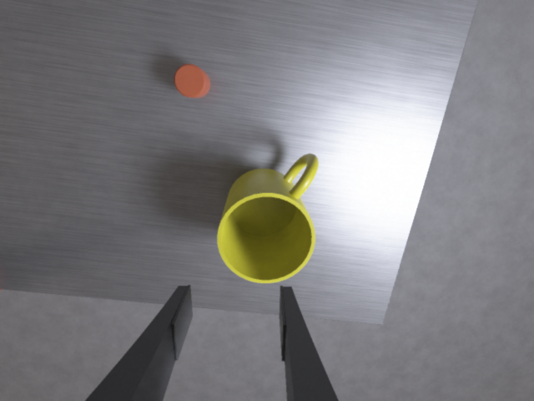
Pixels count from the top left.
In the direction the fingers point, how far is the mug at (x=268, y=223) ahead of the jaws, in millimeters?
about 201 millimeters

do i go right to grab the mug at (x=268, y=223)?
yes

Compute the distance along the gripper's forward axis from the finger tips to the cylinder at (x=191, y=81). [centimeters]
about 17 centimeters

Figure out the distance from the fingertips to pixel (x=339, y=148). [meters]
about 0.23 meters

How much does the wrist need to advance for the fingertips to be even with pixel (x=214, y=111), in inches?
about 8 inches

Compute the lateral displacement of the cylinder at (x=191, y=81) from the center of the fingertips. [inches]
2 inches to the left

